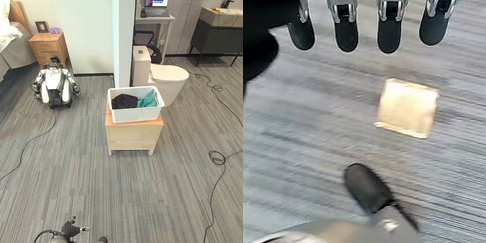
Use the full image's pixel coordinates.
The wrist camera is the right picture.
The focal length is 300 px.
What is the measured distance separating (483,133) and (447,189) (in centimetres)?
12.9

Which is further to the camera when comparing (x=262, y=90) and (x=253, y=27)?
(x=262, y=90)

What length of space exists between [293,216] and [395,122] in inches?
10.55

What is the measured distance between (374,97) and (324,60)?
134 mm

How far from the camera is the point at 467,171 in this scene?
1.890 ft

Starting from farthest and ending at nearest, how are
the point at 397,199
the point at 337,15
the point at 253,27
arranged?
1. the point at 397,199
2. the point at 337,15
3. the point at 253,27

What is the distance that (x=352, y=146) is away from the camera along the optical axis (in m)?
0.59

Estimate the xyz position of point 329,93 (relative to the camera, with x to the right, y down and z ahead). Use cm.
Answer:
(-7.4, -5.7, 62.0)

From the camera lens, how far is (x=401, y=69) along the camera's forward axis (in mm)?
622

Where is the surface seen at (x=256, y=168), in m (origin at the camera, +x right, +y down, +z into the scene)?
(-0.214, 0.092, 0.593)

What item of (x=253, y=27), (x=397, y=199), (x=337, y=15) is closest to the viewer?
(x=253, y=27)

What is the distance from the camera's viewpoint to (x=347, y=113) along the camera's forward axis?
61.0 centimetres

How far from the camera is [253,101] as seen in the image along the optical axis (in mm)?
623

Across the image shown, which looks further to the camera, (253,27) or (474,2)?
(474,2)

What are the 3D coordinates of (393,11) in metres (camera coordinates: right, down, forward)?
(0.016, -0.061, 0.168)

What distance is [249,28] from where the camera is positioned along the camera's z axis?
0.05 meters

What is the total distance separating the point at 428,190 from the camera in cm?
57.2

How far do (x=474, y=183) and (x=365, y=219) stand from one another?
21.6 cm

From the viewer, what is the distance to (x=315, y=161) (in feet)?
1.94

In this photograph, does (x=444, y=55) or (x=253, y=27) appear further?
(x=444, y=55)

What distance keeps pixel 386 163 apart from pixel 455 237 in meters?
0.18

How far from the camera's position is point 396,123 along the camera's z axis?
0.60 metres

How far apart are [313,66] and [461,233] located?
0.44 meters
